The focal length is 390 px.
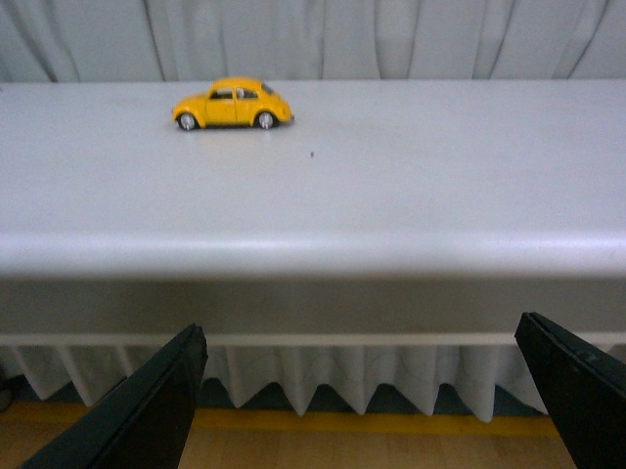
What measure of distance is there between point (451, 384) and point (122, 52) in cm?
86.3

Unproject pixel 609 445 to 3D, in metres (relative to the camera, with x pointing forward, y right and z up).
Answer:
(0.073, 0.056, -0.039)

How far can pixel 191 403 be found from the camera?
0.090 metres

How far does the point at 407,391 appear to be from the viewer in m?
0.830

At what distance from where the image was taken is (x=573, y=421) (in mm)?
81

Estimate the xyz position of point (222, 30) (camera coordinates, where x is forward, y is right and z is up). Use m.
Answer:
(0.527, -0.124, 0.284)

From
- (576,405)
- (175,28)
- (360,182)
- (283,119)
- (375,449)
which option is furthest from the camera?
(375,449)

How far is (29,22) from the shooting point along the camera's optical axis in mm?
527

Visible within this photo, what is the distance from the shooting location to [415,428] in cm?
85.9

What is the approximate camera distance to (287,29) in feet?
1.702

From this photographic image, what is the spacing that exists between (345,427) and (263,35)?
783 mm

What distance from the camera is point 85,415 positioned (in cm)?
6.8

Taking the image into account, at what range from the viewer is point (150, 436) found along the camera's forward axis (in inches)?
2.86

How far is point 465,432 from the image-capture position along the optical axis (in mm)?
855

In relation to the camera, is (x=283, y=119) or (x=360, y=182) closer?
(x=360, y=182)

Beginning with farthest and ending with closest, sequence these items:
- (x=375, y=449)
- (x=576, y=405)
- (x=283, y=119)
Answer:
(x=375, y=449) → (x=283, y=119) → (x=576, y=405)

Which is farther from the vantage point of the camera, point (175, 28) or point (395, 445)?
point (395, 445)

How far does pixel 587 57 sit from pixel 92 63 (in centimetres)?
69.3

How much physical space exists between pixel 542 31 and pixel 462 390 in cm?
67.5

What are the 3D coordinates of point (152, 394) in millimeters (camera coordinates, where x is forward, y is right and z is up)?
(73, -31, -29)

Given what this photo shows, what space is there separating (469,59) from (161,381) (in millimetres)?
584

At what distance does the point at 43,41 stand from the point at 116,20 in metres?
0.121

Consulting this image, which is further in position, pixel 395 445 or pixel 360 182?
pixel 395 445
